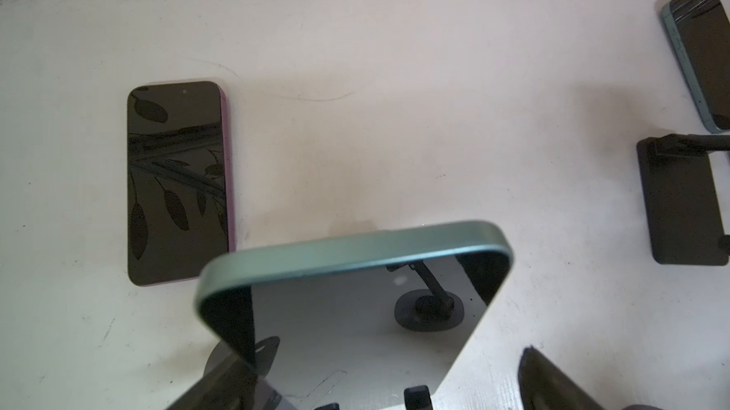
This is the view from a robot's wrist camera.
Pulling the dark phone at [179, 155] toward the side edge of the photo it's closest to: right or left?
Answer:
left
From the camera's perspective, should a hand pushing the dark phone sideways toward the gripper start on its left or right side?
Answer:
left
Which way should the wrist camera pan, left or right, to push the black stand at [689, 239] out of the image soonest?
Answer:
left
